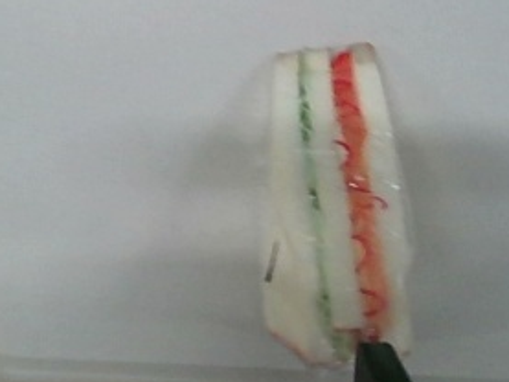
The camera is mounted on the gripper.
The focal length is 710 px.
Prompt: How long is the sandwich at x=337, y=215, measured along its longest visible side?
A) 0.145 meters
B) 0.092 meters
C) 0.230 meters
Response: A)

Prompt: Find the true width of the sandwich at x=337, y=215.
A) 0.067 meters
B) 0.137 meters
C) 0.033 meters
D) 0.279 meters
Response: A)

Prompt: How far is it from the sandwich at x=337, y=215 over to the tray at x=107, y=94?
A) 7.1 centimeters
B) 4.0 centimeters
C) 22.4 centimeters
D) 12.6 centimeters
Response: D)

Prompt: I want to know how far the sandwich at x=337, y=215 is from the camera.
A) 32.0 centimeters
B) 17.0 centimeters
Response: A)

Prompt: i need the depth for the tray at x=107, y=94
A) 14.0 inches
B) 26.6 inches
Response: A)

